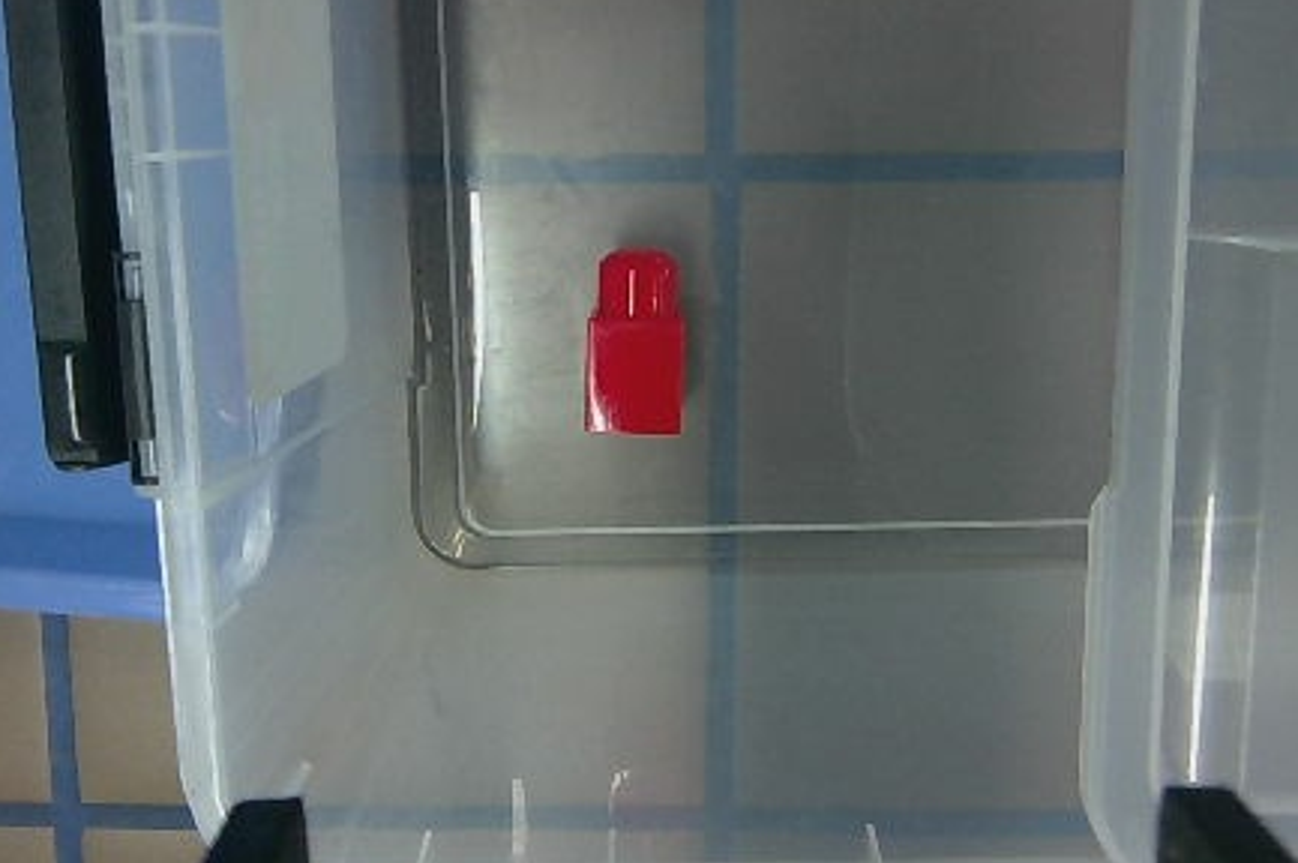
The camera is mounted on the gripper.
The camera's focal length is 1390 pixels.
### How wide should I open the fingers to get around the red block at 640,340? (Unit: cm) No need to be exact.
I'd estimate 3 cm.

